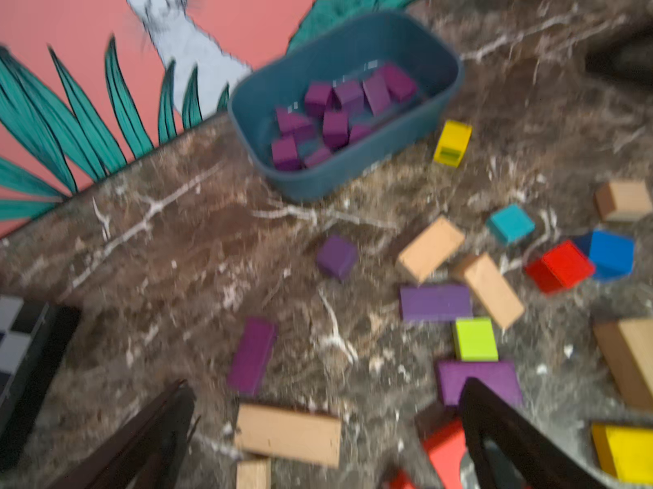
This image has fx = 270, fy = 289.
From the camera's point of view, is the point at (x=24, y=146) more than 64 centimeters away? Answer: No
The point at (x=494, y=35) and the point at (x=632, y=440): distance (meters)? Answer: Straight line: 0.446 meters.
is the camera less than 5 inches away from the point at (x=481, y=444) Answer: Yes
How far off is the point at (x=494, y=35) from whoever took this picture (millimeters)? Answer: Close to 382 millimeters.
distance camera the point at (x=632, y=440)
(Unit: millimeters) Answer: Its depth is about 200 millimeters.
